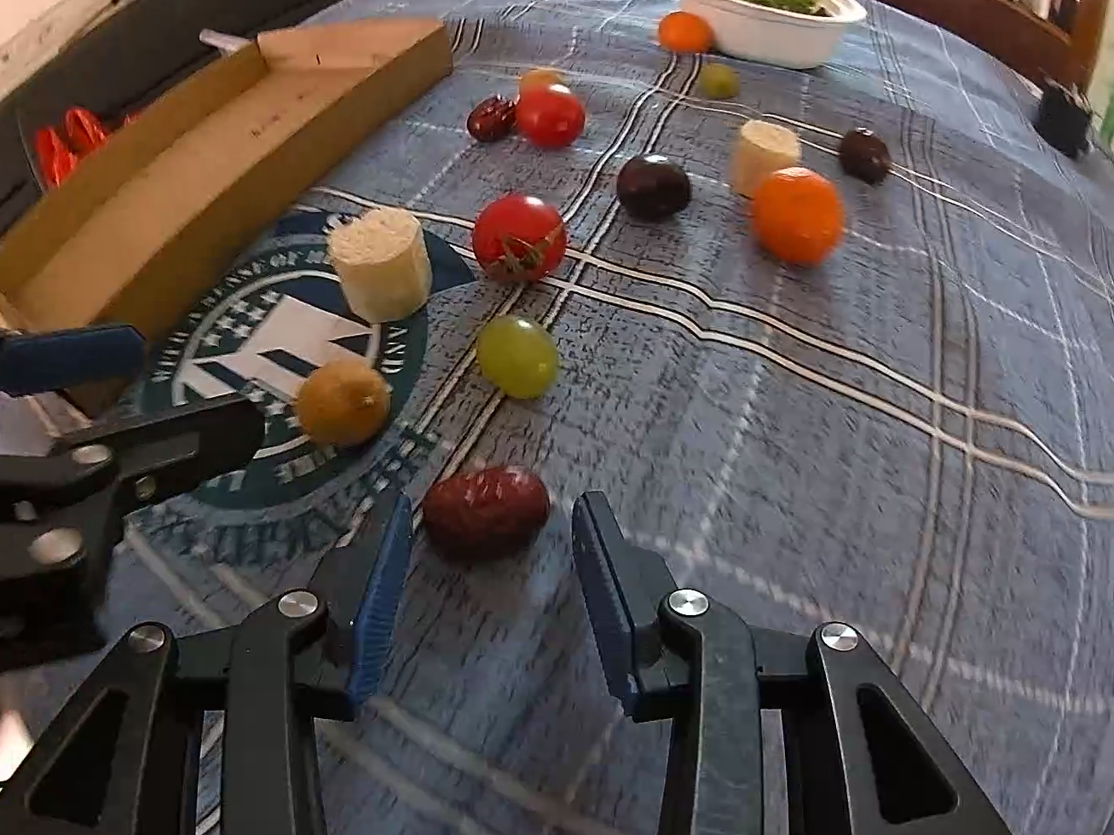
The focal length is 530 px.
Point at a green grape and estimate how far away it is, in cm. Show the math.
Position in the image: (515, 354)
Endpoints: (486, 324), (548, 386)
Size in the image = sqrt((548 - 486)^2 + (386 - 324)^2) = 88 px
Physical size ≈ 2.6 cm
Distance = focal length * physical size / size in the image = 530 * 2.6 / 88 = 15.7 cm
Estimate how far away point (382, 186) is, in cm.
23.5
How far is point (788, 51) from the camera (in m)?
0.249
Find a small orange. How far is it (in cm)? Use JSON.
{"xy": [799, 211], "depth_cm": 15.3}
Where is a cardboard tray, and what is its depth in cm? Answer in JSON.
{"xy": [145, 227], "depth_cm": 25.6}
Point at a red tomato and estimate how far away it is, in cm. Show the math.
Position in the image: (519, 234)
Endpoints: (472, 238), (566, 238)
Size in the image = 566 - 472 = 94 px
Physical size ≈ 3.1 cm
Distance = focal length * physical size / size in the image = 530 * 3.1 / 94 = 17.5 cm
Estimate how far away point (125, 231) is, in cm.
26.0
